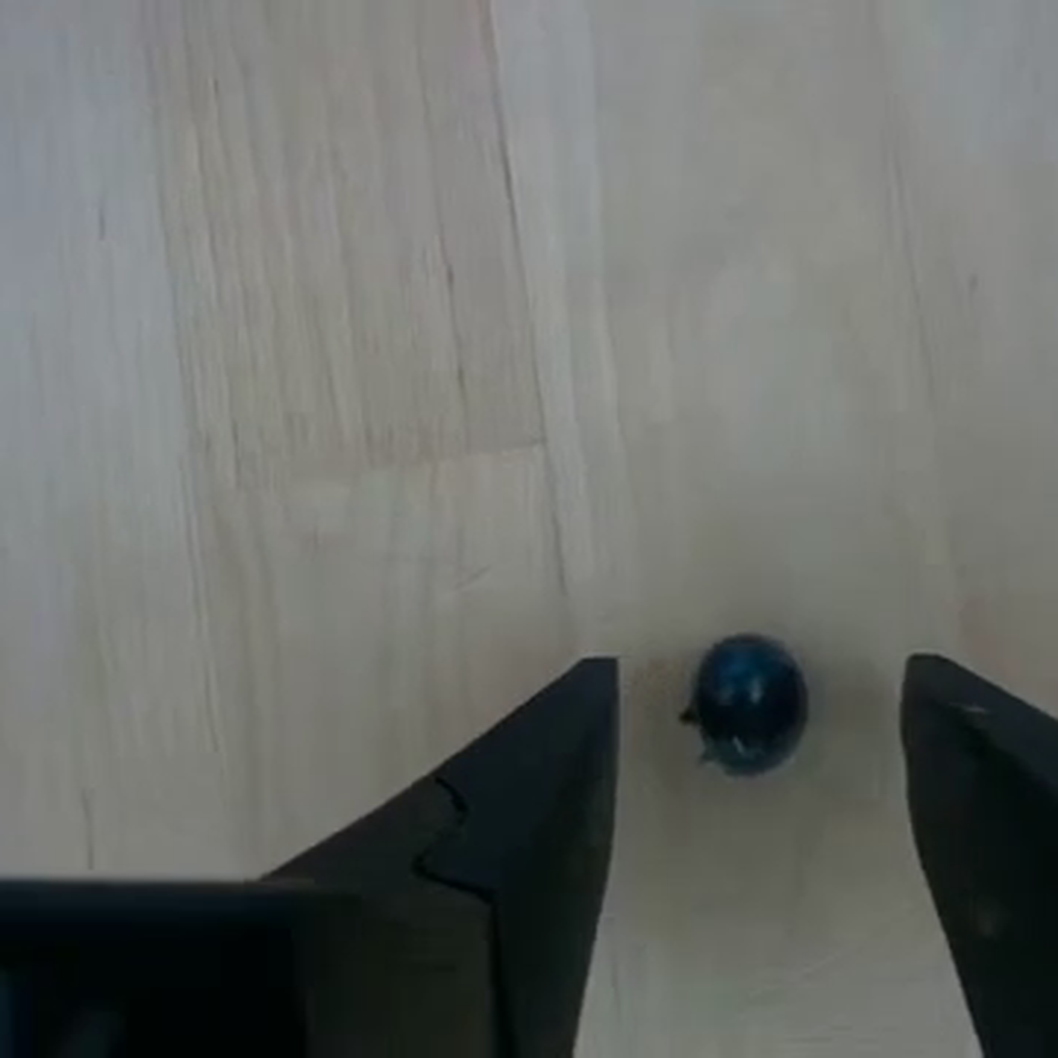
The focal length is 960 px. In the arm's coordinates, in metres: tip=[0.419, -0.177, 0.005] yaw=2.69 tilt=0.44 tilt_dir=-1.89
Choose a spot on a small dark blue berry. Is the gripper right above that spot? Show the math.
Small dark blue berry: at (745, 706)
Going straight down, the gripper lands at: (740, 703)
Error right in the image ≈ 0.000 m
Error up in the image ≈ 0.000 m
Image right, in the arm's axes = (cos(yaw), sin(yaw)) = (cos(2.69), sin(2.69)) = (-0.900, 0.436)
Image up, in the arm's axes = (-sin(yaw), cos(yaw)) = (-0.436, -0.900)
Move = error right * image right + error up * image up = 0.000 * (-0.900, 0.436) + 0.000 * (-0.436, -0.900) = (0.000, 0.000) m
Goal = tip + move = (0.419, -0.177) + (0.000, 0.000) = (0.419, -0.177) m
Length of the move = sqrt(0.000^2 + 0.000^2) = 0.000 m
Lined up (within 0.02 m)? 0.000 < 0.02, so yes
